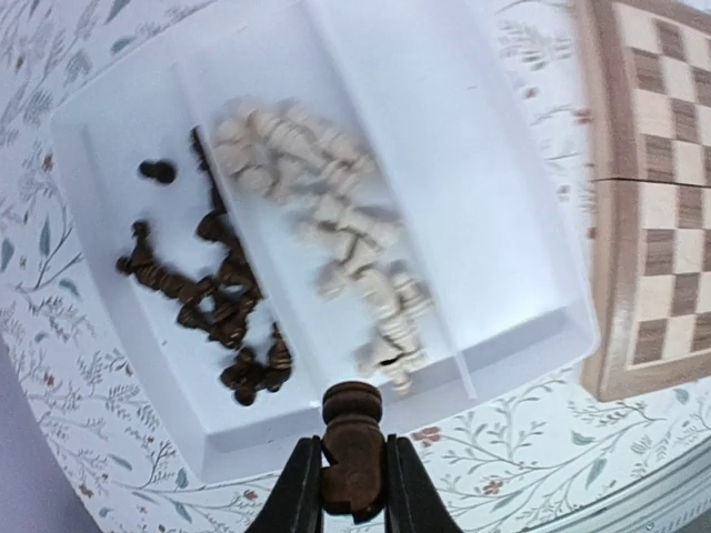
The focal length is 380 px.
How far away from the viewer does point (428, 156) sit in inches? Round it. 8
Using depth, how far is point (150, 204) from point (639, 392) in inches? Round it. 14
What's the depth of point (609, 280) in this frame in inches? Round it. 8
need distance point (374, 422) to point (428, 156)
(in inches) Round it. 6
